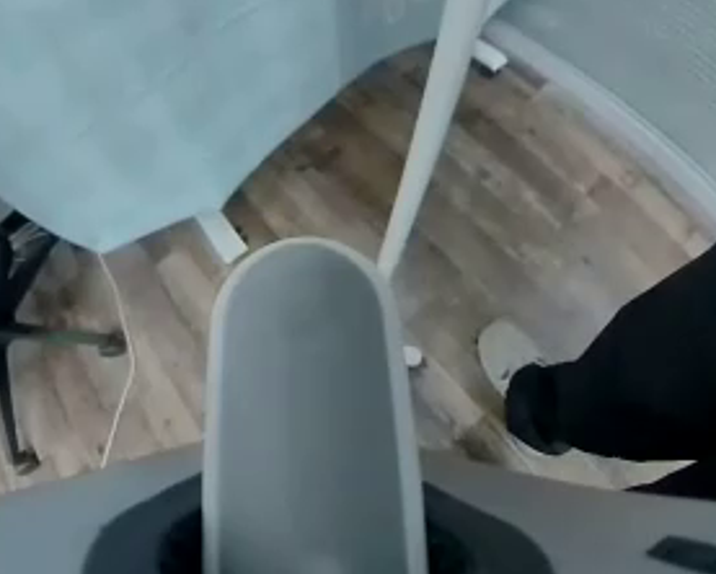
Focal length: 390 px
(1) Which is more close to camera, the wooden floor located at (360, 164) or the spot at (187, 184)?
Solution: the spot at (187, 184)
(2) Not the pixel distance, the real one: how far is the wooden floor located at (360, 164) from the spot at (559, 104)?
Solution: 65.8 centimetres
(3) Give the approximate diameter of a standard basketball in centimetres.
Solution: A standard basketball is about 24 centimetres in diameter.
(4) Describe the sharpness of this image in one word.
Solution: Blurry
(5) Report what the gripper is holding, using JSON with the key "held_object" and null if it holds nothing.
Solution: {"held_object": null}
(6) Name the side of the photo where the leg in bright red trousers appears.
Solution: Right side, but the trousers are black.
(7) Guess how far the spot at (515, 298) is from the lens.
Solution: 89.6 centimetres
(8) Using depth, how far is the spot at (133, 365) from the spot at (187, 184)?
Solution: 55.4 centimetres
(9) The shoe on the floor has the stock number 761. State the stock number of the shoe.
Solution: The shoe's stock number is 761.
